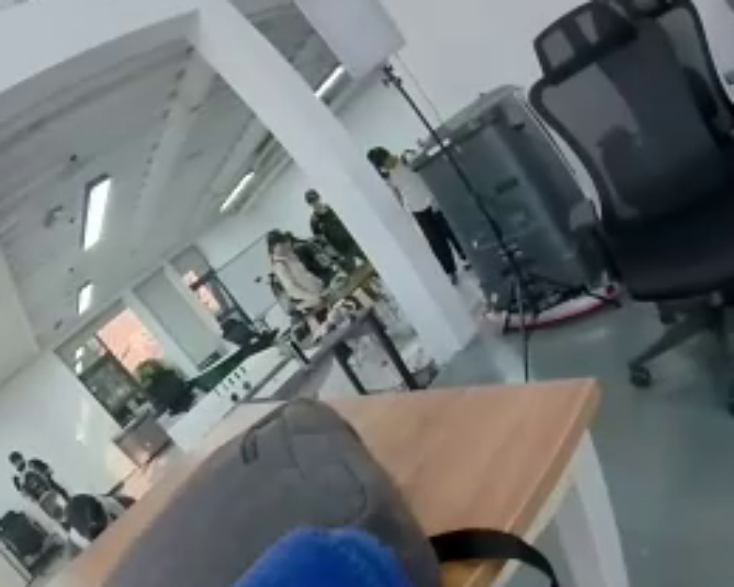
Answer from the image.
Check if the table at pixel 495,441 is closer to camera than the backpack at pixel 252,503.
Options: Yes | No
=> No
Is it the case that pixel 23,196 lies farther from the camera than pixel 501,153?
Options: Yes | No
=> Yes
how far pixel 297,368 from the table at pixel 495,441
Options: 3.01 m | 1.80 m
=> 1.80 m
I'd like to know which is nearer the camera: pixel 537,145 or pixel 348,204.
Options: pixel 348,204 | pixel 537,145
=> pixel 537,145
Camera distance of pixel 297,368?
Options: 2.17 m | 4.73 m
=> 2.17 m
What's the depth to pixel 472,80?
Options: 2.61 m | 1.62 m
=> 2.61 m
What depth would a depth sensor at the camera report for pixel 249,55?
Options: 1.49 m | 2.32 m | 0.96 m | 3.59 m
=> 2.32 m
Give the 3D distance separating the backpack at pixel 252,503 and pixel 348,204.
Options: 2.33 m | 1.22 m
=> 2.33 m
